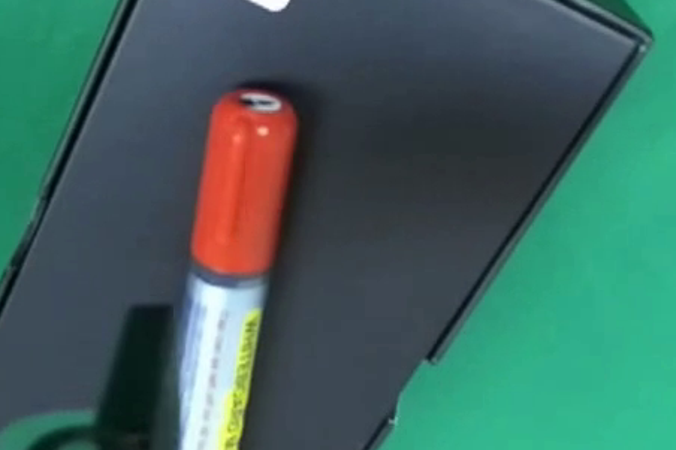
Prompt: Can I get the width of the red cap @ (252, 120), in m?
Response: ~0.018 meters

